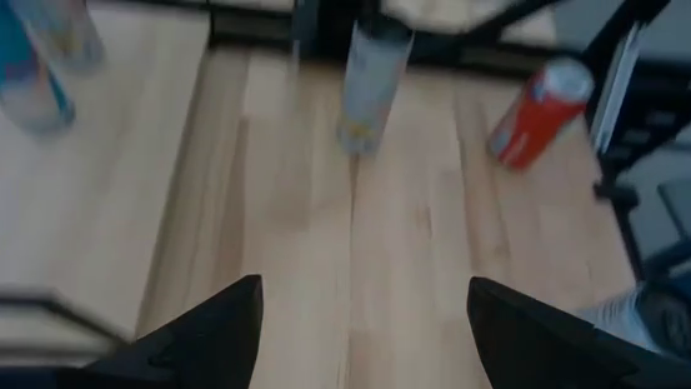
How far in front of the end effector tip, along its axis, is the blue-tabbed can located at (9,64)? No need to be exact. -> Around 26 centimetres to go.
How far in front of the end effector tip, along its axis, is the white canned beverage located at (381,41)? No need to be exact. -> Around 30 centimetres to go.
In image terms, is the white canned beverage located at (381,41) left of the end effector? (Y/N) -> N
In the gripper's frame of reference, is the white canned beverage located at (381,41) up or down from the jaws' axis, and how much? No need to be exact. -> The gripper should go 9 centimetres up.
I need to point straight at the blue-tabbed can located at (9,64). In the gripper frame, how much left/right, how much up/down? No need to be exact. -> The gripper should go 28 centimetres left and 7 centimetres up.
